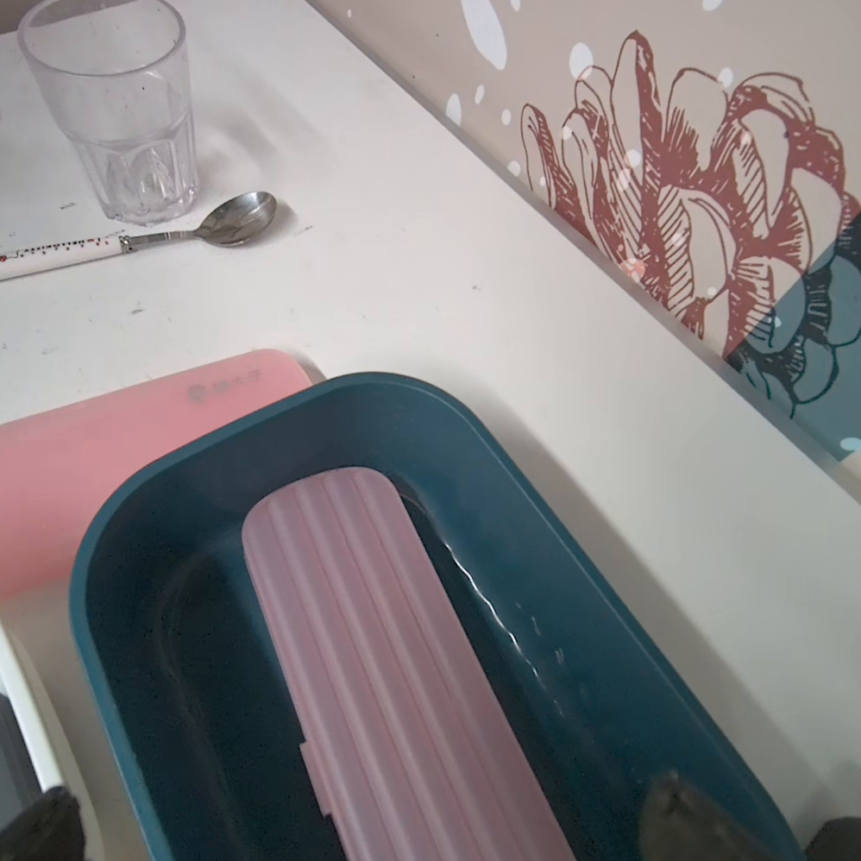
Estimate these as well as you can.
With the camera held level facing south, which way from centre lies the blue tub at (611, 723), east or west? Return JSON. -> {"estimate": "west"}
Which way does the spoon at (242, 216) travel if it's shoved inward, toward the photo's middle, right or left? Return JSON. -> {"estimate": "right"}
